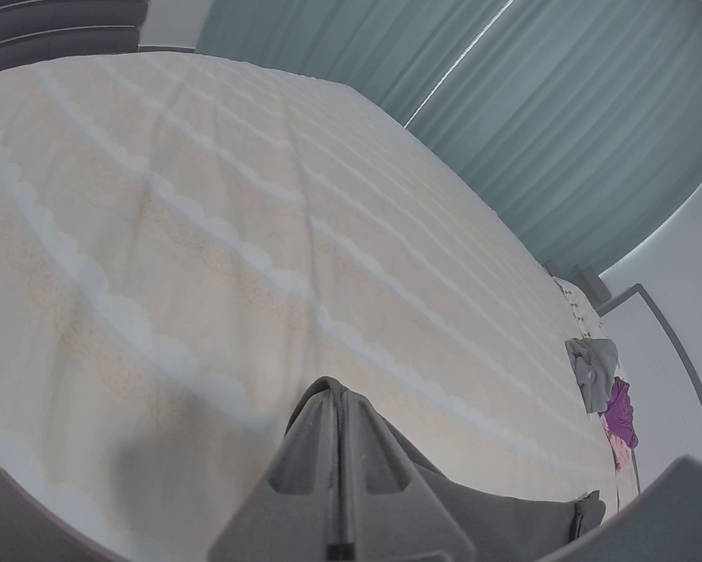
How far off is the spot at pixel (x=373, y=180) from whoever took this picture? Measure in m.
0.345
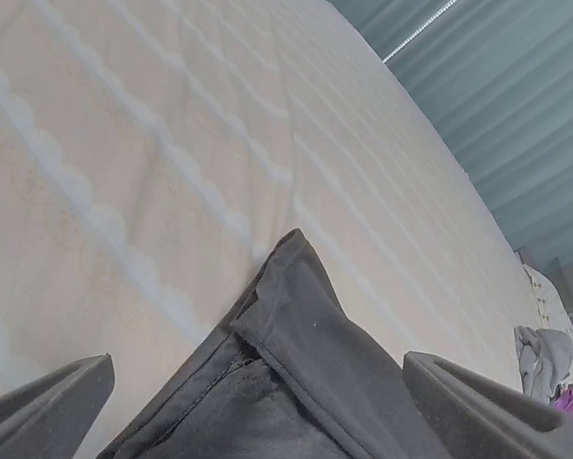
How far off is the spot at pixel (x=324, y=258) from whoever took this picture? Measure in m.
0.272
